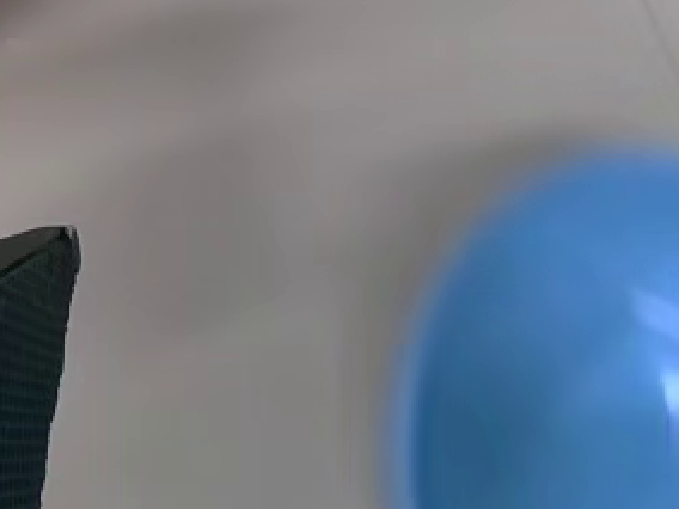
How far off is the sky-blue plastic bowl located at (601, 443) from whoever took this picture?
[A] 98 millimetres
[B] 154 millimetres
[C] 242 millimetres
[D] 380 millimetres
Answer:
[C] 242 millimetres
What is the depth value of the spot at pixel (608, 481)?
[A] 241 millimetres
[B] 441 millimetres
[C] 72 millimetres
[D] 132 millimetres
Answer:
[A] 241 millimetres
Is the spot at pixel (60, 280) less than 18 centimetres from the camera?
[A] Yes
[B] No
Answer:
[A] Yes
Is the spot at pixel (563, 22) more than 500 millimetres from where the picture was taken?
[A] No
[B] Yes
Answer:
[A] No
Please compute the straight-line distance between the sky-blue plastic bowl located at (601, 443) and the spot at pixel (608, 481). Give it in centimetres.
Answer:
0.9 centimetres
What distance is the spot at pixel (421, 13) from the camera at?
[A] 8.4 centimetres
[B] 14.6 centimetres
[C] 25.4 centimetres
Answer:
[C] 25.4 centimetres
